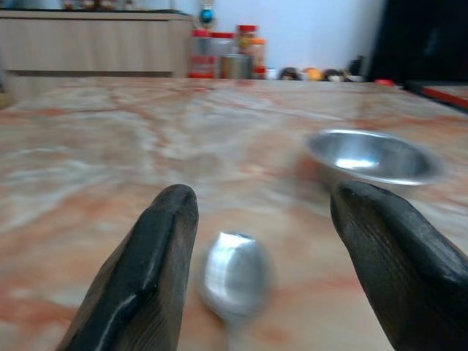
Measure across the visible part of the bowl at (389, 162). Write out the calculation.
Real size ≈ 11.4 cm
Endpoints: (309, 153), (442, 168)
Size in pixels = √((442 − 309)² + (168 − 153)²) = 134 px
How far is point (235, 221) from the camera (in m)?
0.233
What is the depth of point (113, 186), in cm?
28.3
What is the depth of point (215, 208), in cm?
25.1
